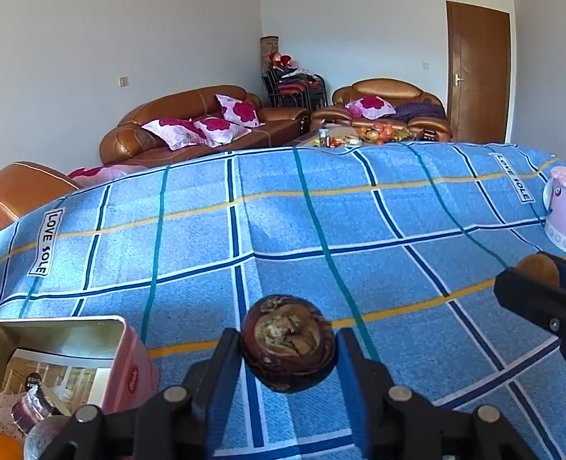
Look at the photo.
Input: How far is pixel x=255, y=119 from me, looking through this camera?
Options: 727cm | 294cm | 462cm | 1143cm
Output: 294cm
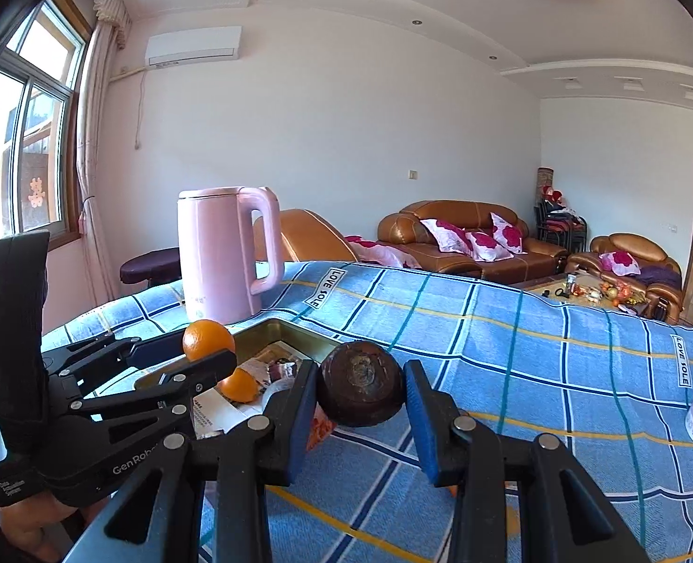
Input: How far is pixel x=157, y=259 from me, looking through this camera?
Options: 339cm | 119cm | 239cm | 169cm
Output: 169cm
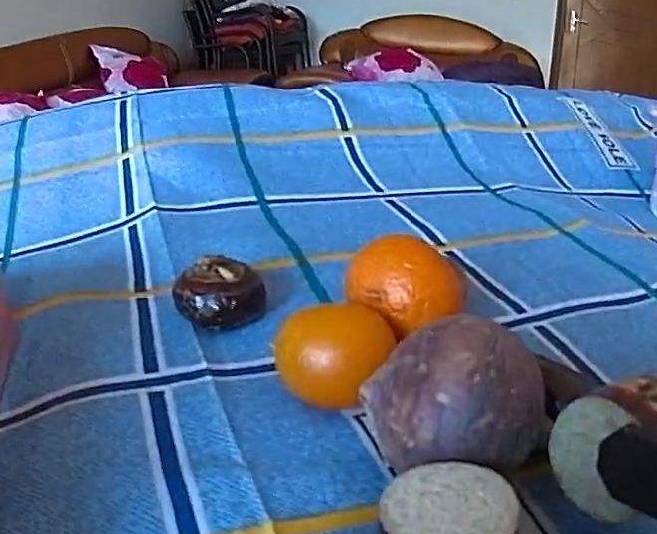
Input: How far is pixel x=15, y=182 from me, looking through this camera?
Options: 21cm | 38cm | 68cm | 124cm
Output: 38cm
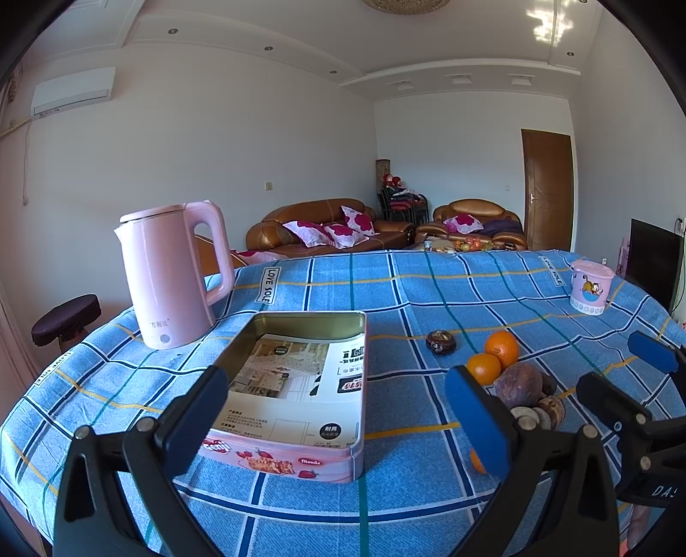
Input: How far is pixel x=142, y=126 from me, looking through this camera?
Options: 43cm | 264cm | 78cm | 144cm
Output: 144cm
